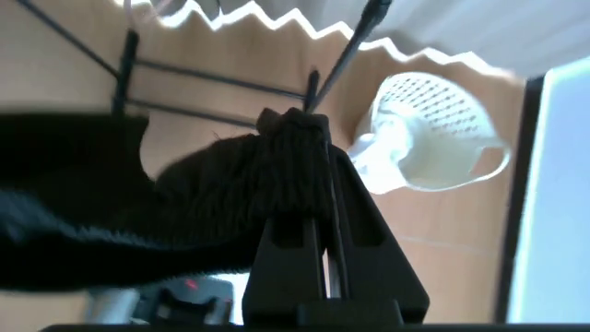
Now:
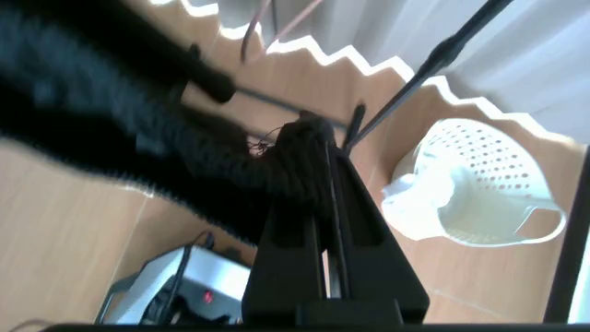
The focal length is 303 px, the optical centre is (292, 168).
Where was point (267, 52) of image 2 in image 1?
[214, 27]
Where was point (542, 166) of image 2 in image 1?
[487, 106]
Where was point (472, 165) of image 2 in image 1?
[426, 116]
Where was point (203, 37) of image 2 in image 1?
[138, 22]
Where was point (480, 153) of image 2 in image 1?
[432, 103]
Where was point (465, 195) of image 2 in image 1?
[422, 145]
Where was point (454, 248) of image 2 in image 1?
[419, 196]
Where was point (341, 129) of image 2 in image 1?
[299, 100]
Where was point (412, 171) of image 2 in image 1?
[369, 130]
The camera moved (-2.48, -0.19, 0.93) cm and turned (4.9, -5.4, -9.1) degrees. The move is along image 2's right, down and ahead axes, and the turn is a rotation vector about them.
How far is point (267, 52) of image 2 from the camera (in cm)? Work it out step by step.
In image 1: (214, 27)
Lens distortion: small
With the camera's turn undone = (214, 27) rotated by (-4.9, 5.4, 9.1) degrees = (266, 52)
Disparity in x = 266 - 267 = -1 px, too small to triangulate
Estimated depth ≈ 131.1 cm
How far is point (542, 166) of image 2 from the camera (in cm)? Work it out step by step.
In image 1: (487, 106)
Lens distortion: small
With the camera's turn undone = (487, 106) rotated by (-4.9, 5.4, 9.1) degrees = (534, 165)
Disparity in x = 534 - 542 = -8 px, too small to triangulate
Estimated depth ≈ 125.6 cm
